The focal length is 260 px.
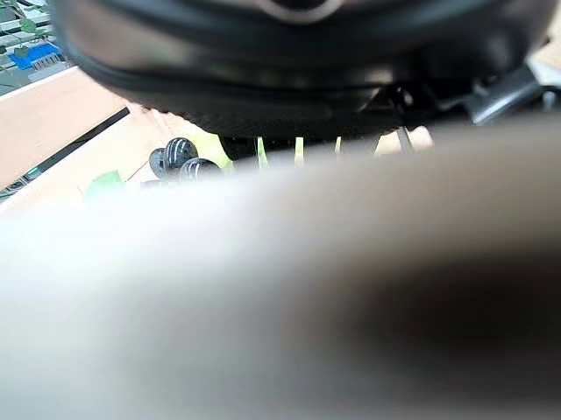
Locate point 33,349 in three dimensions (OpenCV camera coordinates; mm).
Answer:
(-63, 32, 64)

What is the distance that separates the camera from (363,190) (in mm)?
63

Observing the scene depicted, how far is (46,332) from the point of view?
2.53 inches

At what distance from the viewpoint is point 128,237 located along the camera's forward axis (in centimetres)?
7.3

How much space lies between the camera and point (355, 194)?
63 mm

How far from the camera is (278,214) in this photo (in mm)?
65

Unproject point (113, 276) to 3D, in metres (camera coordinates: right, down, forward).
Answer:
(-0.046, 0.015, 0.067)

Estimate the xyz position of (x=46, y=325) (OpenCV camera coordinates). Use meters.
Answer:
(-0.061, 0.026, 0.065)

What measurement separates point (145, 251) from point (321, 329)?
0.160 feet

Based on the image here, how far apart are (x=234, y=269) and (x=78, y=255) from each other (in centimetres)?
4.8

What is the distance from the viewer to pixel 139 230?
7.4 centimetres

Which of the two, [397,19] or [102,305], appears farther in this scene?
[102,305]

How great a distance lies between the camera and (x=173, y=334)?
0.190 feet

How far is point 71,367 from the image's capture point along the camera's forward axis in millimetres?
61

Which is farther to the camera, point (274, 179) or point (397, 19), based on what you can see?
point (274, 179)

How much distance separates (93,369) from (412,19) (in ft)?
0.314

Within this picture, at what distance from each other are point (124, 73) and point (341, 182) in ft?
0.164

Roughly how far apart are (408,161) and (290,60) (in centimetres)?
3.5

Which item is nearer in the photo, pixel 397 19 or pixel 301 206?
pixel 397 19

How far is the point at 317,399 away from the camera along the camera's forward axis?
51mm

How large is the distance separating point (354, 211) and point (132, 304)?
5.7cm
